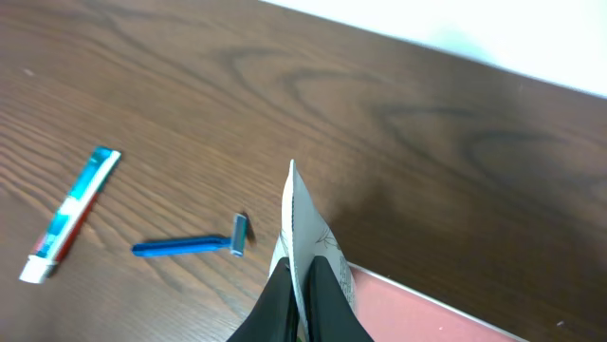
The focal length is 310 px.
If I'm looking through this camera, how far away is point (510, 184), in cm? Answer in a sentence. In camera coordinates, point (510, 184) has a depth of 29.9 centimetres.
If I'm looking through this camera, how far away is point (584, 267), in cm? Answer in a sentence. In camera coordinates, point (584, 267) has a depth of 27.0 centimetres.
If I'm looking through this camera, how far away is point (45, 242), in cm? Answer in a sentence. In camera coordinates, point (45, 242) has a depth of 29.4 centimetres.
